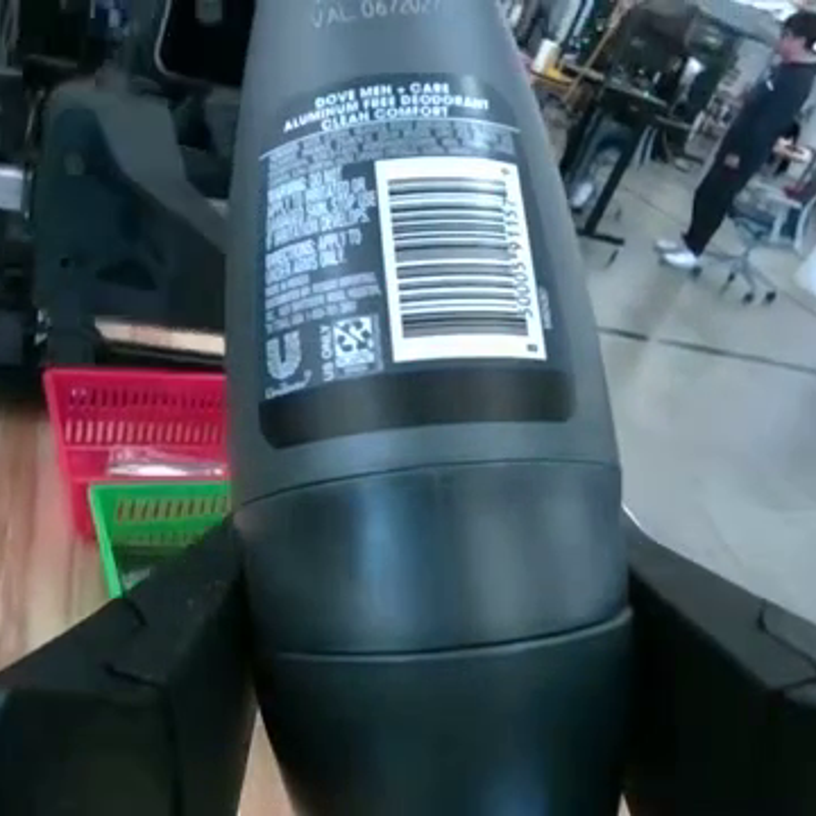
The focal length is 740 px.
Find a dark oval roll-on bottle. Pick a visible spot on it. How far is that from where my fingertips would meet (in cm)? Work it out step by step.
Where the fingertips would meet: pixel (419, 537), depth ≈ 10.9 cm
Dark oval roll-on bottle: pixel (427, 474), depth ≈ 7.1 cm
Forward = object depth − fingertip depth = 7.1 − 10.9 = -3.8 cm
Right of the fingertips ≈ -0.3 cm
Down from the fingertips ≈ -1.2 cm
Total distance = √(forward² + right² + down²) = √((-3.8)² + (-0.3)² + (-1.2)²) = 4.0 cm
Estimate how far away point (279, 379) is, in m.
0.078
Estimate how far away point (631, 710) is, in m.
0.079
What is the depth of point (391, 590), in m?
0.071
